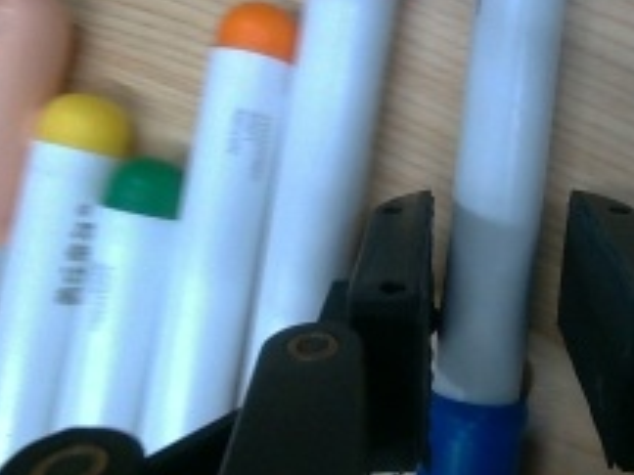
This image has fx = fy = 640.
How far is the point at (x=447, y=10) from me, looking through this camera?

I'd say 0.112 metres.

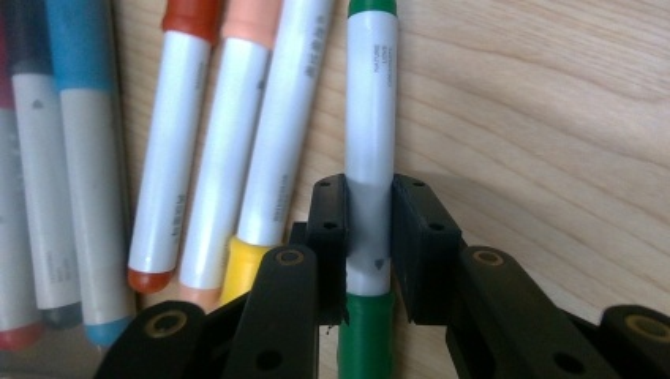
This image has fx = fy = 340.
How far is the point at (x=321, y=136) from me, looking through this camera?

I'd say 0.116 metres.

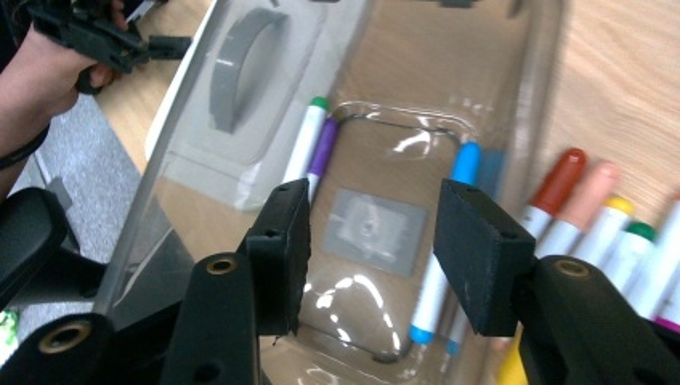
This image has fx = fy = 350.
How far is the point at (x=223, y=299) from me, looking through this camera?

I'd say 0.061 metres.

